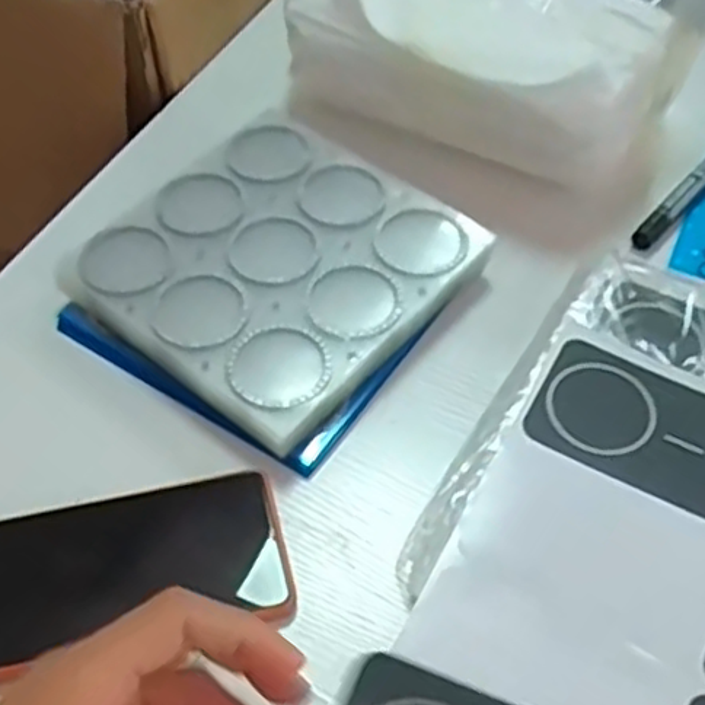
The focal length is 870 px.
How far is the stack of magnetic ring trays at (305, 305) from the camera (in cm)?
49.4
